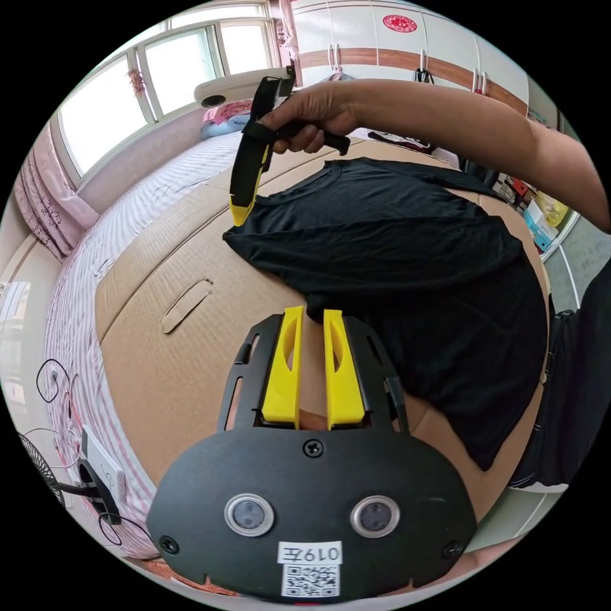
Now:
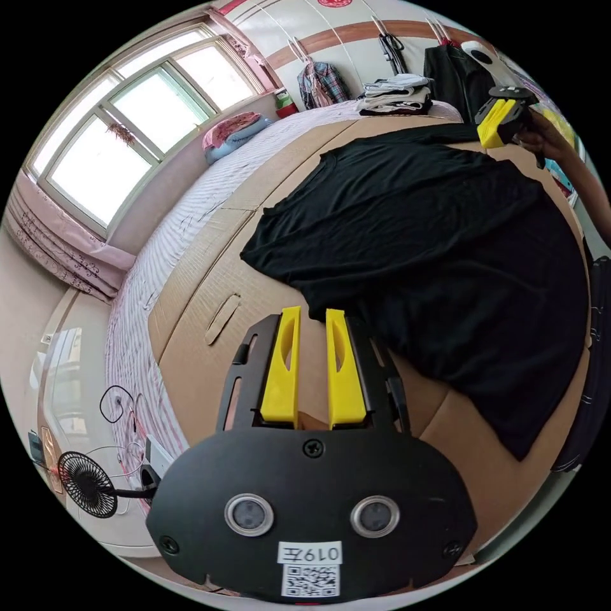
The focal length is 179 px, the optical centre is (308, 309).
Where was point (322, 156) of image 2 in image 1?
[326, 162]
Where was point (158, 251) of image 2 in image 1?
[123, 214]
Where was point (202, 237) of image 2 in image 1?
[177, 209]
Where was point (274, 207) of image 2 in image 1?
[268, 198]
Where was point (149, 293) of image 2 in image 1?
[104, 258]
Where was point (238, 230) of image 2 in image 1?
[221, 211]
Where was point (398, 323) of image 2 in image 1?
[392, 342]
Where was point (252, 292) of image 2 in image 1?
[228, 282]
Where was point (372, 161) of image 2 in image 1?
[376, 184]
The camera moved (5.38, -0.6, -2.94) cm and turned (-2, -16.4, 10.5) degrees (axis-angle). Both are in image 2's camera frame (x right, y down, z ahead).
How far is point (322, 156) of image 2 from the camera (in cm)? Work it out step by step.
Match in image 1: (326, 162)
Lens distortion: too large to triangulate
Depth ≈ 44.7 cm
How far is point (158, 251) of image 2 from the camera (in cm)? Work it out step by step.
Match in image 1: (123, 214)
Lens distortion: too large to triangulate
Depth ≈ 100.4 cm
